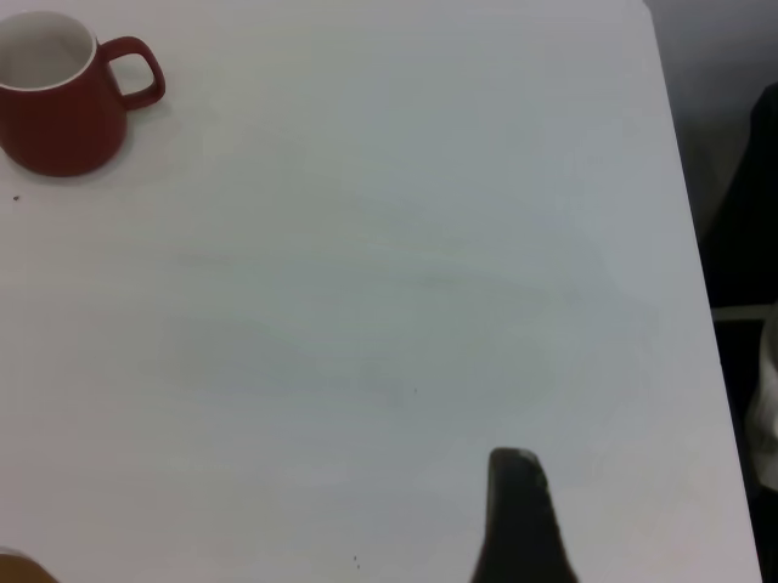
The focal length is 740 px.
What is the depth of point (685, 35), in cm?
79.9
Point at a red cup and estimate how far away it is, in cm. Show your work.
Pixel: (63, 103)
Edge pixels: (82, 24), (82, 173)
Size in the image = 173 - 24 = 149 px
True size: about 10.2 cm
Distance = focal length * true size / size in the image = 740 * 10.2 / 149 = 50.7 cm
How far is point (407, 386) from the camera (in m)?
0.495
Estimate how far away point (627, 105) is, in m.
0.636
